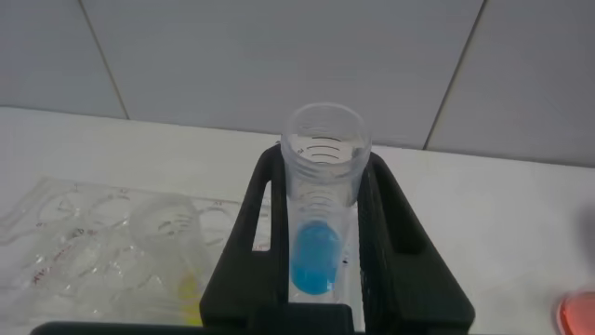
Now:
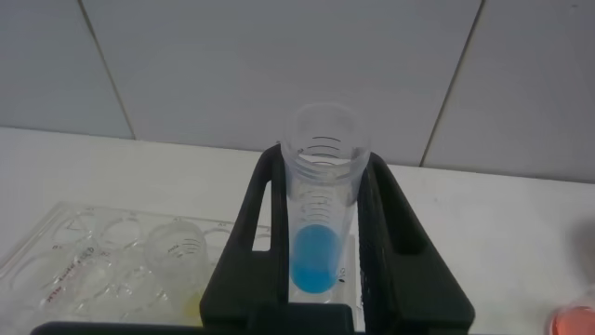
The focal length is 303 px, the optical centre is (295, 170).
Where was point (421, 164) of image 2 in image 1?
[425, 147]
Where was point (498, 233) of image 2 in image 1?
[503, 218]
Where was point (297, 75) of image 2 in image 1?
[299, 49]
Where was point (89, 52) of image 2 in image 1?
[76, 18]
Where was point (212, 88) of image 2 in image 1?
[208, 62]
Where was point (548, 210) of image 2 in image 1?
[554, 197]
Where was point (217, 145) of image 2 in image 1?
[212, 124]
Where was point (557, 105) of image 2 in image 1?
[569, 87]
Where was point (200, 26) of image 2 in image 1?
out of view
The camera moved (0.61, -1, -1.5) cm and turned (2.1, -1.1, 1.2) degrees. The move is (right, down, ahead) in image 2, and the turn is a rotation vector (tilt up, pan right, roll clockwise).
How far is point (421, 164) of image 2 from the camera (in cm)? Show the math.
Same point in image 1: (425, 147)
Lens distortion: small
With the camera's turn undone = (425, 147) rotated by (-2.1, 1.1, -1.2) degrees = (431, 155)
Parallax in x = 431 - 421 = 10 px
Pixels from centre = 431 - 295 = 136 px
Depth = (focal length × move right - pixels from centre × move ahead) / parallax = (303 × 0.61 - 136 × (-1.5)) / 10 = (184.83 - (-204)) / 10 = 388.83 / 10 = 38.9 cm
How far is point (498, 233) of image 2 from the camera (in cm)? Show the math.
Same point in image 1: (503, 218)
Lens distortion: small
With the camera's turn undone = (503, 218) rotated by (-2.1, 1.1, -1.2) degrees = (514, 226)
Parallax in x = 514 - 498 = 16 px
Pixels from centre = 514 - 295 = 219 px
Depth = (focal length × move right - pixels from centre × move ahead) / parallax = (303 × 0.61 - 219 × (-1.5)) / 16 = (184.83 - (-328.5)) / 16 = 513.33 / 16 = 32.1 cm
